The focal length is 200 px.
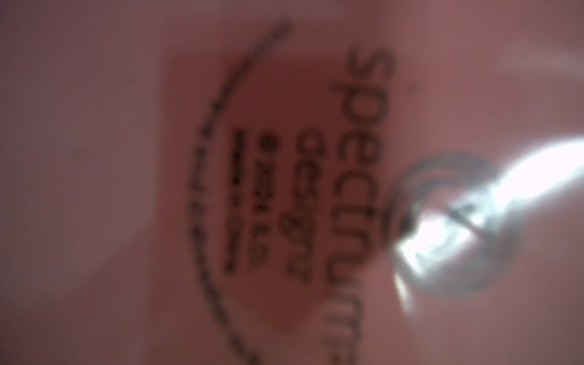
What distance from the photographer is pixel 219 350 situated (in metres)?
0.08

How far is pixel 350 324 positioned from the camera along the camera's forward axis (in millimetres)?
103

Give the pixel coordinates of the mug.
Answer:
(284, 189)

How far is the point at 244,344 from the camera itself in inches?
2.40

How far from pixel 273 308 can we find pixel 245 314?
19mm

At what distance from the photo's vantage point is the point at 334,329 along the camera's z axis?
66 millimetres

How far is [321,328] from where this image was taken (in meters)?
0.09

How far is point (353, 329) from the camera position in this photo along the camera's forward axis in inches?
4.04

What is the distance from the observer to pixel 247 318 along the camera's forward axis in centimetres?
8.5

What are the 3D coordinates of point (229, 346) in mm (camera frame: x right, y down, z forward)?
(-25, 61, 80)

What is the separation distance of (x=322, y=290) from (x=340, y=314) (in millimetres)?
17

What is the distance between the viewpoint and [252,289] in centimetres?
8.4

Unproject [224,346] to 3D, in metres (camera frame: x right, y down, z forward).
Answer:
(-0.028, 0.063, 0.081)
